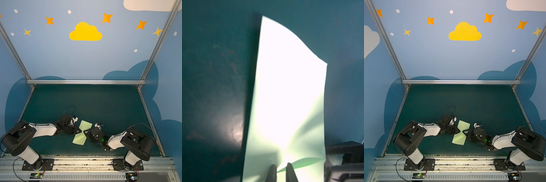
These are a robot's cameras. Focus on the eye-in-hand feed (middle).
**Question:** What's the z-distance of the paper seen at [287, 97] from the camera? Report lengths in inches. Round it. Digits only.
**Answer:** 4

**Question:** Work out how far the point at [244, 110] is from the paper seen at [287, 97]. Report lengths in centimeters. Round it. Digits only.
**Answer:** 4

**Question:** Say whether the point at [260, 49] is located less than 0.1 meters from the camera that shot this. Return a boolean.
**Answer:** true

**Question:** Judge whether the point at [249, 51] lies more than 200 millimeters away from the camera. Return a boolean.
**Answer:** false

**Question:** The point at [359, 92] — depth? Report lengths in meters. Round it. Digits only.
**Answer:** 0.23

